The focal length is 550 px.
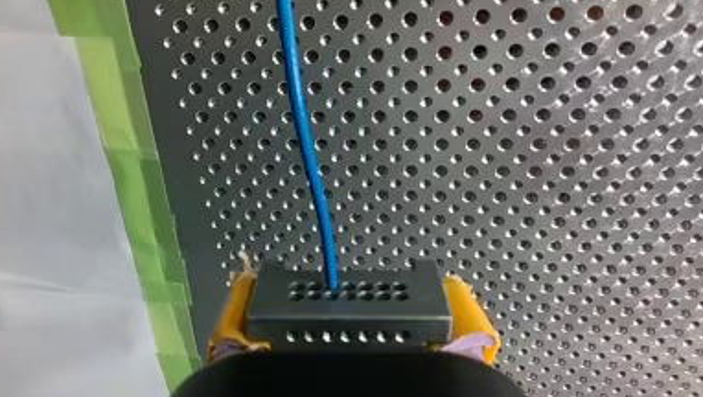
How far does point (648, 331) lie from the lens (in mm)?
432

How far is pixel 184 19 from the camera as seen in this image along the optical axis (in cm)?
34.0

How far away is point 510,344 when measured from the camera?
457mm

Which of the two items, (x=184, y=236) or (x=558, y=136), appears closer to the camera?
(x=558, y=136)

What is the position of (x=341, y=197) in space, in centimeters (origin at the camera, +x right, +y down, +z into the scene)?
(-0.7, -0.1, 39.7)

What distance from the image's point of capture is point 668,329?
1.393 feet

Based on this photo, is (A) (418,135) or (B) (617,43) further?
(A) (418,135)

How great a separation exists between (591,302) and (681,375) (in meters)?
0.110

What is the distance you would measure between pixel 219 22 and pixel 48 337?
1.285 ft

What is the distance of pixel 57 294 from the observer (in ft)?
1.668

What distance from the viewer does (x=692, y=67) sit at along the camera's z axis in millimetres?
318

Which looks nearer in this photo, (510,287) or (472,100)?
(472,100)

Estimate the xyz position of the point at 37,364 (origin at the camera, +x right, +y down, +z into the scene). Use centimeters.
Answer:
(-33.0, 17.5, 57.4)

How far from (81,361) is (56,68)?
31.9 centimetres

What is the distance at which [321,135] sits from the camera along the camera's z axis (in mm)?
371

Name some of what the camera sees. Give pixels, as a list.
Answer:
- connector (350, 311)

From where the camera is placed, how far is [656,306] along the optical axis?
41.4 cm

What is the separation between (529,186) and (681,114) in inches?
3.78
